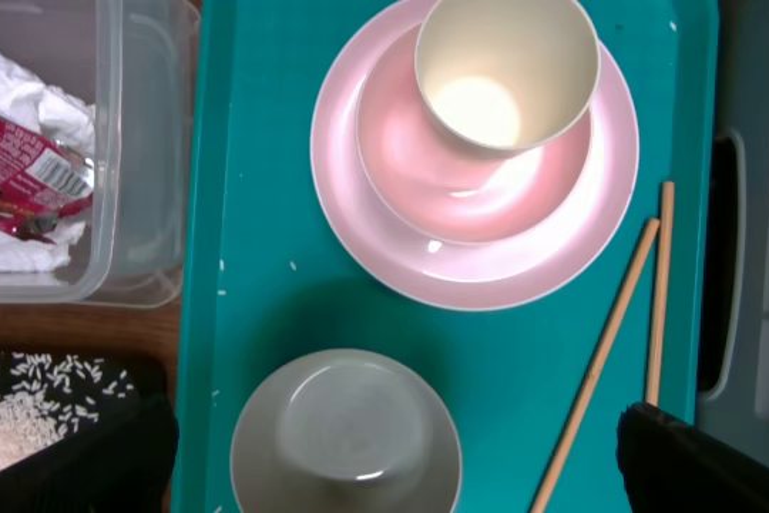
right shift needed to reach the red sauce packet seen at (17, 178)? Nope.
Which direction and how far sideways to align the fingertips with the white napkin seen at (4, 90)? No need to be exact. Left by 21 centimeters.
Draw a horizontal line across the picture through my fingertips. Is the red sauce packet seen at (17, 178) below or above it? Above.
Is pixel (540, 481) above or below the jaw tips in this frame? Below.
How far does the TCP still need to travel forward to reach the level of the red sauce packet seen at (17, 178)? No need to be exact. 16 centimeters.
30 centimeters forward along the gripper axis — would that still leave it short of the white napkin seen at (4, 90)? Nope.
